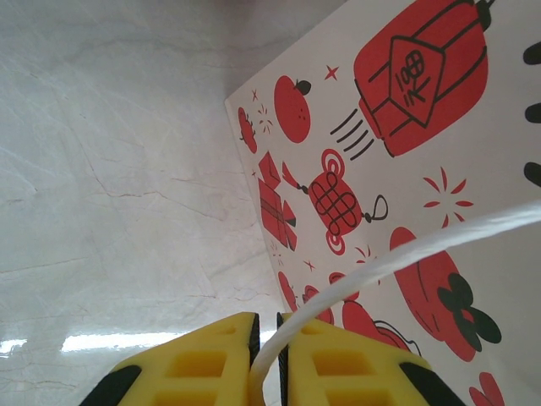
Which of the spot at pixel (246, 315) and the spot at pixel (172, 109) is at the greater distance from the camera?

The spot at pixel (172, 109)

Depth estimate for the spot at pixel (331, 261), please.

Approximately 20.9 centimetres

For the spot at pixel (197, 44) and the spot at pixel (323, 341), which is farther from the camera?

The spot at pixel (197, 44)

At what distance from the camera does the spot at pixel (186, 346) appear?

Approximately 7.0 centimetres

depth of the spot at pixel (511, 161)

Approximately 9.6 centimetres

